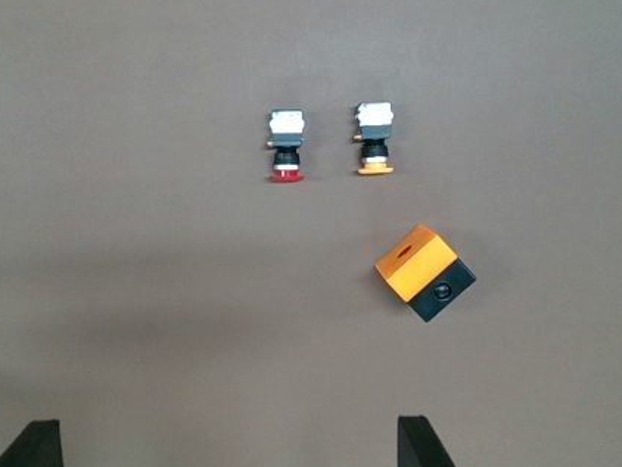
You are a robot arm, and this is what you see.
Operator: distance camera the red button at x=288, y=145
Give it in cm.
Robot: Approximately 62.4cm.
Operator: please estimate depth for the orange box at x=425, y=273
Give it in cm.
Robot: Approximately 60.2cm.
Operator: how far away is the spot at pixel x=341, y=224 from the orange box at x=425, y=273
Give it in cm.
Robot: Approximately 11.7cm.
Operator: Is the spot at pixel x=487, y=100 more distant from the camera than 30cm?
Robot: Yes.
